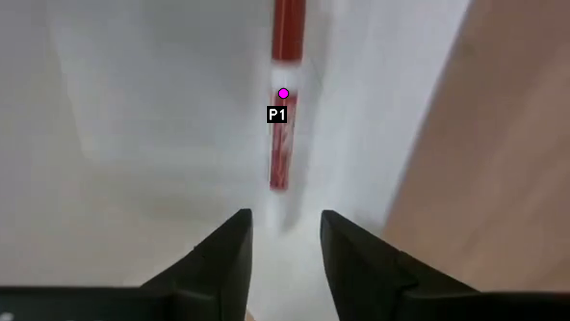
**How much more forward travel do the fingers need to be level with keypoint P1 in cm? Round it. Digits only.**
4

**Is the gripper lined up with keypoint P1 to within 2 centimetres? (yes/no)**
no

